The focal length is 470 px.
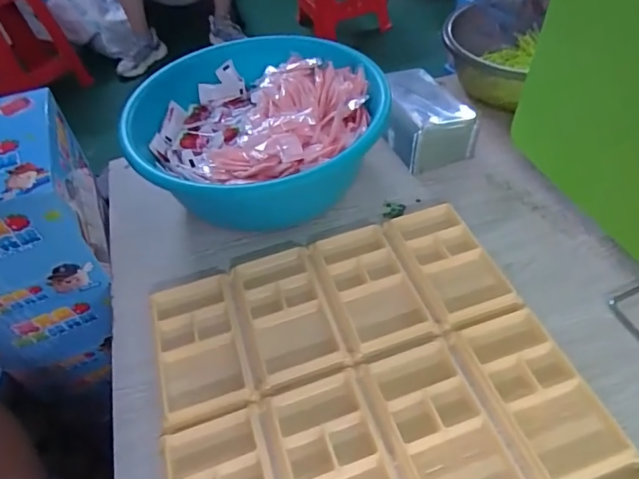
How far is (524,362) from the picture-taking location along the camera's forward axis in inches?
15.12

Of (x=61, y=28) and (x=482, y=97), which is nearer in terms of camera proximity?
(x=482, y=97)

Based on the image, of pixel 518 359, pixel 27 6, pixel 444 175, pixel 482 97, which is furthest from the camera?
pixel 27 6

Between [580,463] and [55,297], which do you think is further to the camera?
[55,297]

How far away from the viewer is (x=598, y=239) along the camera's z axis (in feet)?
1.540

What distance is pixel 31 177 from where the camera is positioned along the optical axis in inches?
15.07

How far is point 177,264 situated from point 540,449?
0.369 m

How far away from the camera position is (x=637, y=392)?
365mm

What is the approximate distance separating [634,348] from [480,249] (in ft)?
0.493

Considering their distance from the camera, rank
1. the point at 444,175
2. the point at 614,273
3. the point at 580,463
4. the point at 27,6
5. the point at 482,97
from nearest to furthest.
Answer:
the point at 580,463, the point at 614,273, the point at 444,175, the point at 482,97, the point at 27,6

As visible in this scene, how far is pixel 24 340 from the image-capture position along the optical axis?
1.600 ft

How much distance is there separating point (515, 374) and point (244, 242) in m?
0.289

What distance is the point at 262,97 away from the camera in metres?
0.529

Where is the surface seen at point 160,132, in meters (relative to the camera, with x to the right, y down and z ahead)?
(-0.181, -0.121, 0.533)

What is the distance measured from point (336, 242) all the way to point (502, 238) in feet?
0.559

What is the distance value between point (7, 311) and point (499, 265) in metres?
0.477

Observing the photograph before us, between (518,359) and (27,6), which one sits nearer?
(518,359)

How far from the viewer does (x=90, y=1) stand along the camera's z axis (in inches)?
80.96

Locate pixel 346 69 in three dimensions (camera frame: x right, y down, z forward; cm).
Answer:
(3.1, -19.8, 54.4)

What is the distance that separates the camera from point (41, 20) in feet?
6.710

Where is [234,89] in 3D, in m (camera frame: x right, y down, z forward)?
(-0.108, -0.191, 0.594)

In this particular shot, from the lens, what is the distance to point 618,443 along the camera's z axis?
0.340 meters

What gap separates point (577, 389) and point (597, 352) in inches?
1.77
